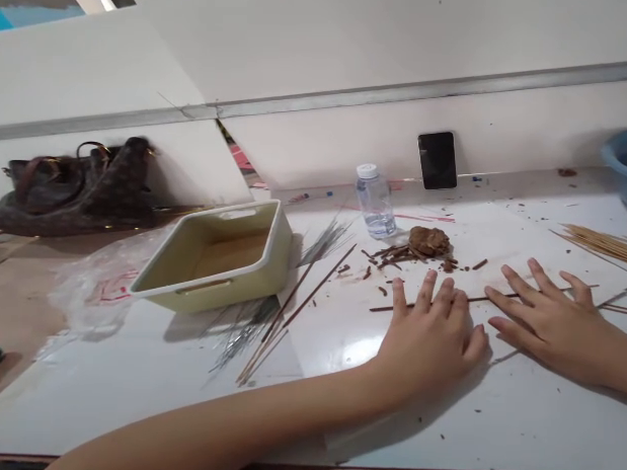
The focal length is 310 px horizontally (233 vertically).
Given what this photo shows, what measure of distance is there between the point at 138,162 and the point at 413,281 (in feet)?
2.450

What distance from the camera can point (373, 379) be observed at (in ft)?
1.017

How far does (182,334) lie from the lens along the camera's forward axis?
536 mm

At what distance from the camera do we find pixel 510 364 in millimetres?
312

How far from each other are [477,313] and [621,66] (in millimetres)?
607

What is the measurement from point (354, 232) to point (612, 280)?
0.442 m

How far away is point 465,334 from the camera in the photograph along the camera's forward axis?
329 millimetres

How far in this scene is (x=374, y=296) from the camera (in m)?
0.461

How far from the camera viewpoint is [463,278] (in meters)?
0.431

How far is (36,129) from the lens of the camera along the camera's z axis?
913mm

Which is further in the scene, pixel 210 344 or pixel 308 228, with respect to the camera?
pixel 308 228

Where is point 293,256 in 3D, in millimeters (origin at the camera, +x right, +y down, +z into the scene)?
(-31, 52, 621)

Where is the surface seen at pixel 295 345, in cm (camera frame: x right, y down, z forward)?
(-1.8, 18.9, 43.6)

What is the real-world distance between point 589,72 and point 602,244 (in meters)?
0.402

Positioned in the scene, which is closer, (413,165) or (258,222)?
(258,222)

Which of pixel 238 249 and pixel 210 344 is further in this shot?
pixel 238 249

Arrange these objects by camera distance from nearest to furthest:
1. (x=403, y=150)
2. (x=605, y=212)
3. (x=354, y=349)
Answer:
(x=354, y=349) < (x=605, y=212) < (x=403, y=150)

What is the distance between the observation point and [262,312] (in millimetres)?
514

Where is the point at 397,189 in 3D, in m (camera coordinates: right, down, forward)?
(0.205, -0.151, 0.743)

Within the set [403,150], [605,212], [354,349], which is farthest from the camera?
[403,150]

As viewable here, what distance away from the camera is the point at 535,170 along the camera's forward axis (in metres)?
0.636

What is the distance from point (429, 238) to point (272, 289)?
26.9cm

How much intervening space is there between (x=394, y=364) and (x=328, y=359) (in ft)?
0.358
